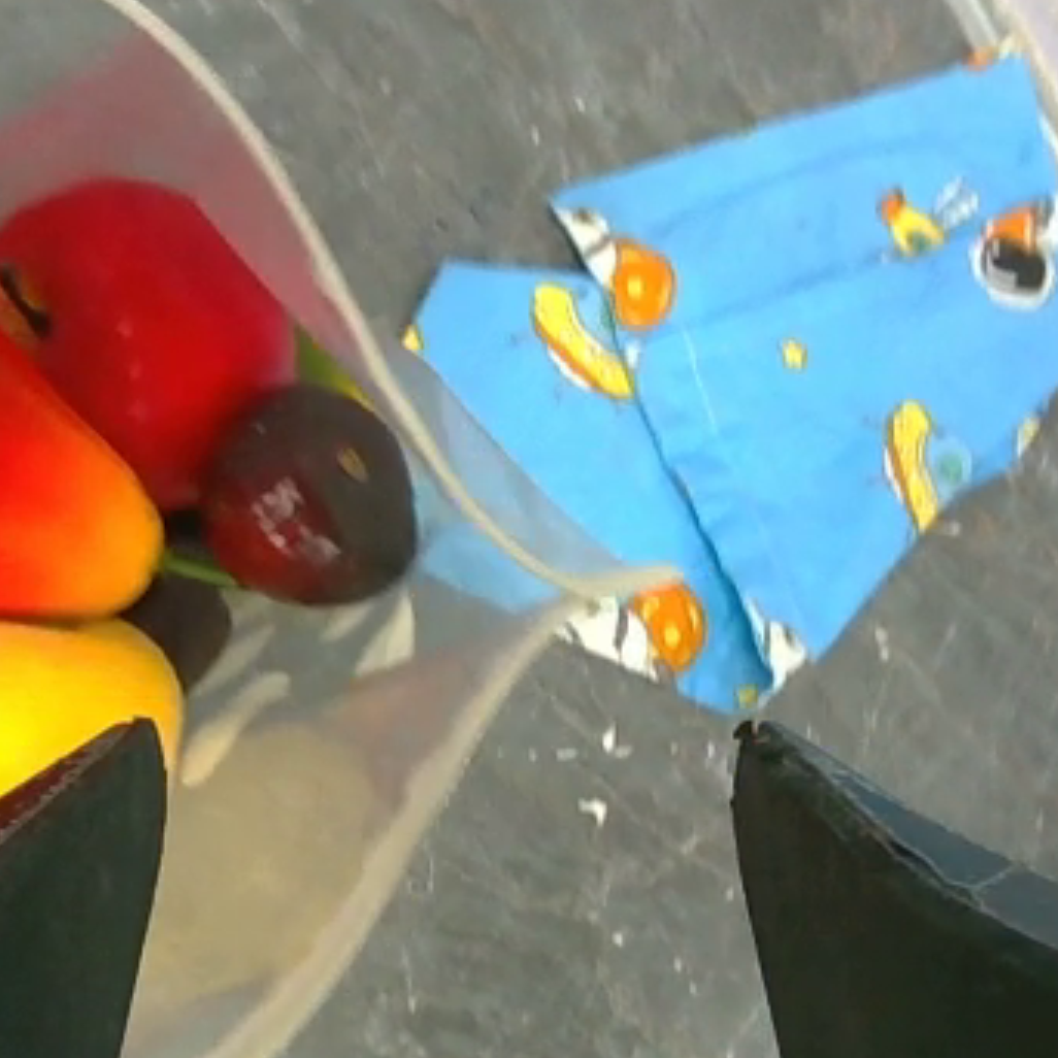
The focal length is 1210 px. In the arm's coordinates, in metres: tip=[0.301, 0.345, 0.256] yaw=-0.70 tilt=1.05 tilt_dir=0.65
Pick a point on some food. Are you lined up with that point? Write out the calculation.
Food: at (134, 304)
Going straight down, the gripper lands at: (171, 741)
Gap right in the picture ≈ -0.028 m
Gap up in the picture ≈ 0.093 m
Picture right, in the arm's axes = (cos(yaw), sin(yaw)) = (cos(-0.70), sin(-0.70)) = (0.765, -0.644)
Picture up, in the arm's axes = (-sin(yaw), cos(yaw)) = (0.644, 0.765)
Move = gap right × picture right + gap up × picture up = -0.028 × (0.765, -0.644) + 0.093 × (0.644, 0.765) = (0.038, 0.089) m
Goal = tip + move = (0.301, 0.345) + (0.038, 0.089) = (0.339, 0.434) m
Distance to move = √(0.038² + 0.089²) = 0.097 m
Lined up (within 0.02 m)? 0.097 ≥ 0.02, so no
